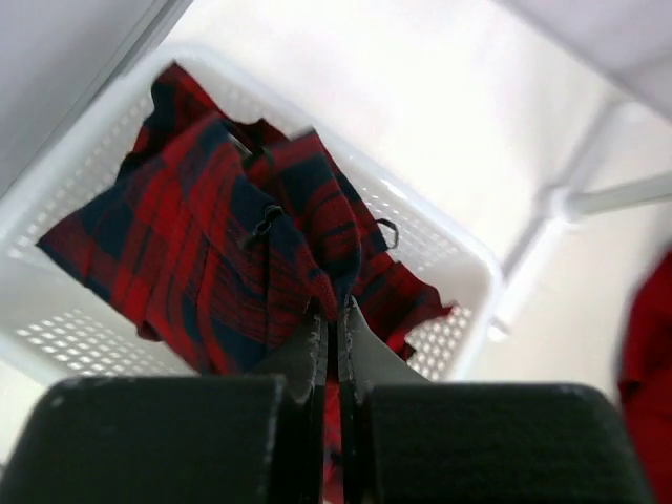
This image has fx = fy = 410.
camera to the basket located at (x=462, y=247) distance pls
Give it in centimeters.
41.5
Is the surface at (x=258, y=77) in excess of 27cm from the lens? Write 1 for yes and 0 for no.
1
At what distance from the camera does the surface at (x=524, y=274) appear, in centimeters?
45.4
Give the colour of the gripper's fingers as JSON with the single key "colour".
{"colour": "black"}
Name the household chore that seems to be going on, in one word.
Laundry
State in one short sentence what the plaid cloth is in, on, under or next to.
The plaid cloth is in a white plastic basket.
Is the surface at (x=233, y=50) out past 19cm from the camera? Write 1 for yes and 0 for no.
1
